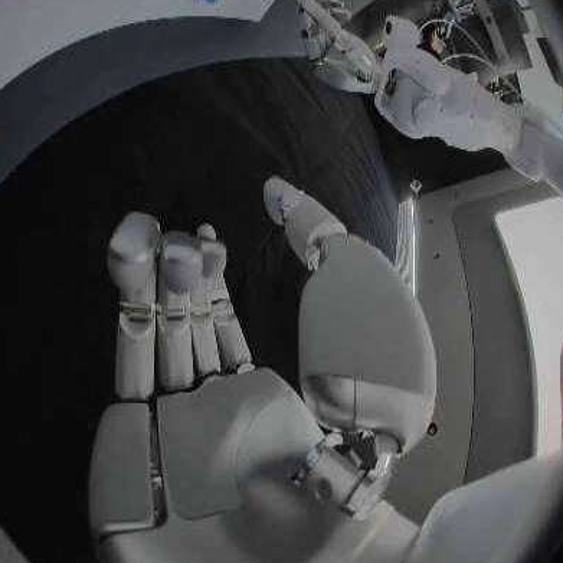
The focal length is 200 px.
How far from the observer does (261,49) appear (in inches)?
13.31

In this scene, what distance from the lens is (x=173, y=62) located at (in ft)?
0.638

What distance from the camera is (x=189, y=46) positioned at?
18.8cm

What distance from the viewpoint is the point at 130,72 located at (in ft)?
0.474

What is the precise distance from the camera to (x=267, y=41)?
1.032ft

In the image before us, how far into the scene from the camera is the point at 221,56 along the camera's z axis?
0.884ft

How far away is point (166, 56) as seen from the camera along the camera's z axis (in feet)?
0.563
